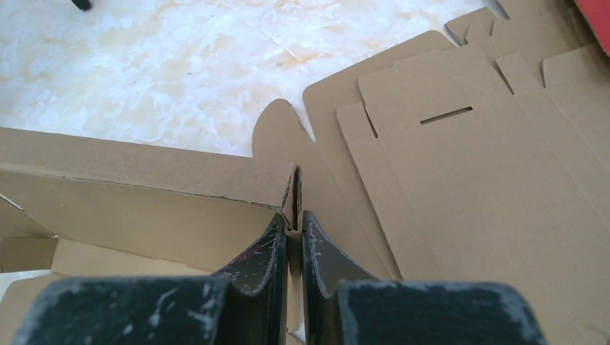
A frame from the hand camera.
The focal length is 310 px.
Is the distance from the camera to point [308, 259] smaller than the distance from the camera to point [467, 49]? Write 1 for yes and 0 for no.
1

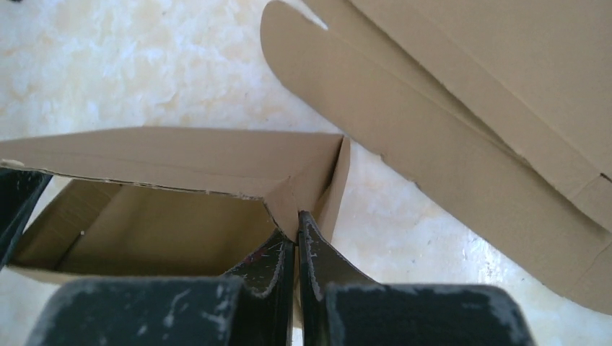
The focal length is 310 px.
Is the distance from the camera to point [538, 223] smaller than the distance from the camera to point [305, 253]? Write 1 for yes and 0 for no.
0

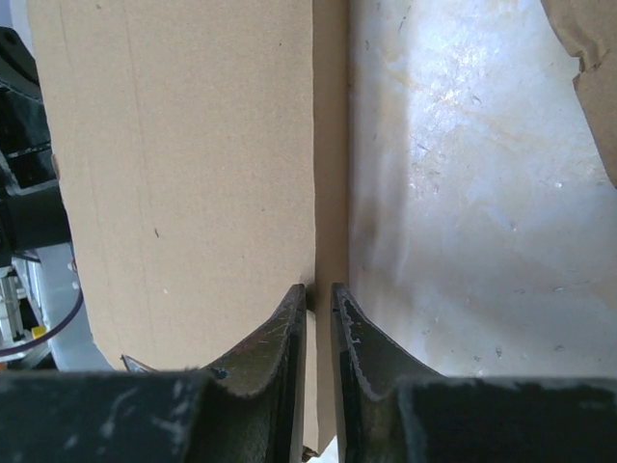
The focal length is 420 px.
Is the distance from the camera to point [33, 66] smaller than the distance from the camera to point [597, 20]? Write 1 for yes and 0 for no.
0

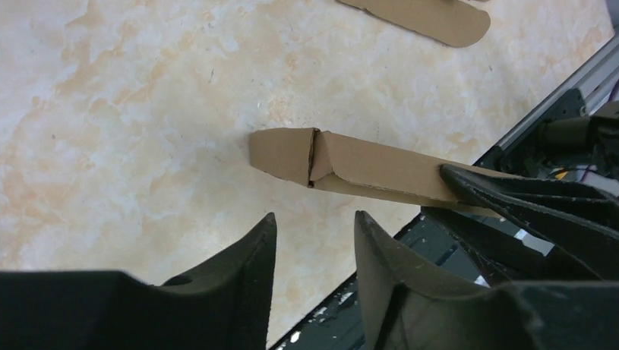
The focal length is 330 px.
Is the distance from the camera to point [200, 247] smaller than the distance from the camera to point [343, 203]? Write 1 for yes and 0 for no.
1

